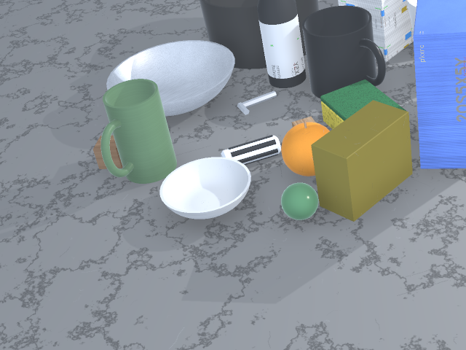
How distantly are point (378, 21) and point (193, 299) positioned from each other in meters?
0.490

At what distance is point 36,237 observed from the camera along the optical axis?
0.962 meters

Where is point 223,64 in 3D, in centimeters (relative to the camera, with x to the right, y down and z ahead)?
(-1.4, -15.2, 116.9)

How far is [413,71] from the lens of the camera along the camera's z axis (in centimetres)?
111.6

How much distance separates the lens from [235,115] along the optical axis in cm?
110.4

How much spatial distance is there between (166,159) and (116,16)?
51.0 centimetres

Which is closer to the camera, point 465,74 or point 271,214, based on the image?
point 465,74

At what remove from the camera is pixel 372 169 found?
878mm

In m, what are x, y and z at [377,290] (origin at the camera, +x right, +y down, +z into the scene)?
(0.136, 0.109, 0.800)

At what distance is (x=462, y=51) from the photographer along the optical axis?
84.6cm

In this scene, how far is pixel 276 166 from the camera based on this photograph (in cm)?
99.4

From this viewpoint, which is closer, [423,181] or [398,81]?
[423,181]

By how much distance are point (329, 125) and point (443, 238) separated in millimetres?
248

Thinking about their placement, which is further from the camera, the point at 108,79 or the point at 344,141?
the point at 108,79

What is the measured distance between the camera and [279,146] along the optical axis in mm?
1001

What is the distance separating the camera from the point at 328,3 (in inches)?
52.46

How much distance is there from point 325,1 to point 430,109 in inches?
19.44
